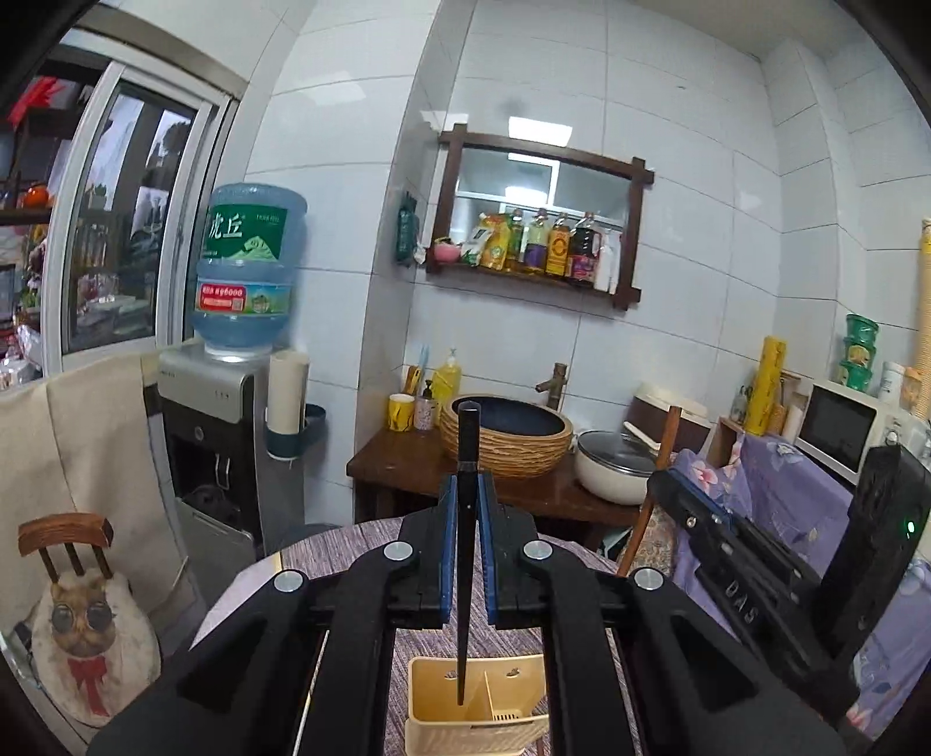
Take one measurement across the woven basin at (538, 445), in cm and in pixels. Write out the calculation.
Actual span: about 34.4 cm
Edge pixels: (440, 423), (566, 451)
Apparent span = sqrt((566 - 440)^2 + (451 - 423)^2) = 129 px
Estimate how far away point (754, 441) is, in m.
0.94
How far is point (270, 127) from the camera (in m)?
0.74
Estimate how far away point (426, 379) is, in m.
1.27
